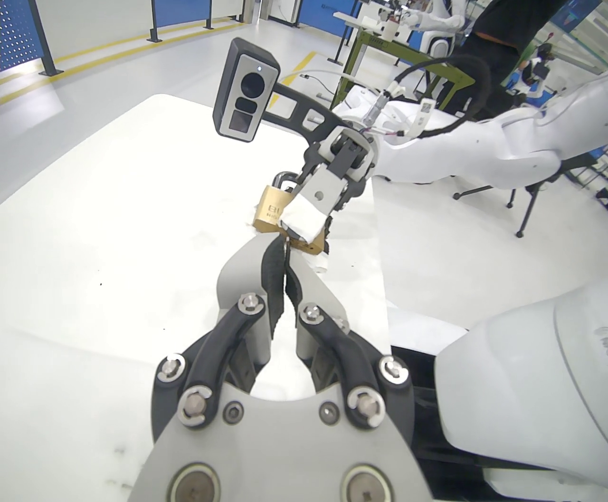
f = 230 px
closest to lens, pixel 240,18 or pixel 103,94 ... Pixel 103,94
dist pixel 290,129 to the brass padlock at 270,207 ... 13 cm
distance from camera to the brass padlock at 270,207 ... 13 cm
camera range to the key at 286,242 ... 13 cm
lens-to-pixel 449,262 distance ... 150 cm
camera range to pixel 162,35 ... 265 cm
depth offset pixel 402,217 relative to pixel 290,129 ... 145 cm
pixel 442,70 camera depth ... 133 cm
